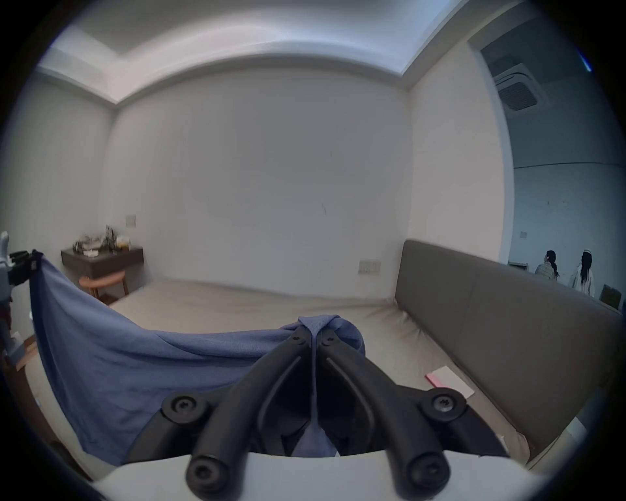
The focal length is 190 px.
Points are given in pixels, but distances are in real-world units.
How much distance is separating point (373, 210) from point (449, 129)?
80.5 centimetres

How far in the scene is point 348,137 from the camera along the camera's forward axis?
3.954 feet

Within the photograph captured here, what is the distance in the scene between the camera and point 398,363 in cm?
68.3

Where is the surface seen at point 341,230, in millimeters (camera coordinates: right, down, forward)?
(207, -151, 1324)

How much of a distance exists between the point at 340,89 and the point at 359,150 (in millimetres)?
585

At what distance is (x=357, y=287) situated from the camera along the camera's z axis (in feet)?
4.616

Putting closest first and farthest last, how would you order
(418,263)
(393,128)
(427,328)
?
(427,328)
(418,263)
(393,128)

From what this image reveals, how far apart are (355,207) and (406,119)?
94.9 cm

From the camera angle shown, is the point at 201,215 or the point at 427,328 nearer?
the point at 427,328

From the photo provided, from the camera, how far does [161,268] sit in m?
1.293

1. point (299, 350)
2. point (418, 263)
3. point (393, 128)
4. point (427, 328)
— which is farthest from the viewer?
point (393, 128)

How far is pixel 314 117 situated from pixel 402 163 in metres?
0.770

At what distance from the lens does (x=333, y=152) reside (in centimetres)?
122.3

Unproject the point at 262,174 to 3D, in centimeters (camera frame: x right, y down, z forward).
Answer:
(-35.6, -54.2, 122.4)

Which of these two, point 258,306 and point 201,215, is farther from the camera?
point 201,215

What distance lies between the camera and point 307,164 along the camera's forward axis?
1229 mm

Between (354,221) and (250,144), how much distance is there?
963mm

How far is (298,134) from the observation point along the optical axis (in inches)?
46.62

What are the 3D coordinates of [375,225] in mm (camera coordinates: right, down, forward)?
(473, -191, 1332)

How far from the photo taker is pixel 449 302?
762 millimetres

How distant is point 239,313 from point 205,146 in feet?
4.167

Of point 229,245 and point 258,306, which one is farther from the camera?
point 229,245

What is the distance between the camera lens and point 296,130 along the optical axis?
1177 mm
